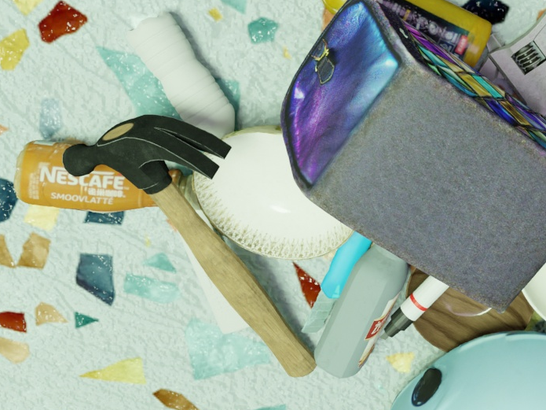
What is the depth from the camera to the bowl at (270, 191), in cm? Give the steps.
Edge pixels: (228, 135), (316, 257)
Real span across the line of sight ≈ 13.3 cm
Span in pixels = √((316 − 228)² + (257 − 135)²) = 150 px
Focal length ≈ 720 px
Depth = focal length × real span / span in pixels = 720 × 13.3 / 150 = 63.8 cm
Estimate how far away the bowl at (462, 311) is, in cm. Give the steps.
Edge pixels: (406, 293), (529, 323)
Real span across the line of sight ≈ 12.0 cm
Span in pixels = √((529 − 406)² + (323 − 293)²) = 127 px
Depth = focal length × real span / span in pixels = 720 × 12.0 / 127 = 68.0 cm
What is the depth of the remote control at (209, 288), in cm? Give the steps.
Edge pixels: (196, 209), (240, 330)
Real span across the line of sight ≈ 12.6 cm
Span in pixels = √((240 − 196)² + (330 − 209)²) = 129 px
Depth = focal length × real span / span in pixels = 720 × 12.6 / 129 = 70.3 cm
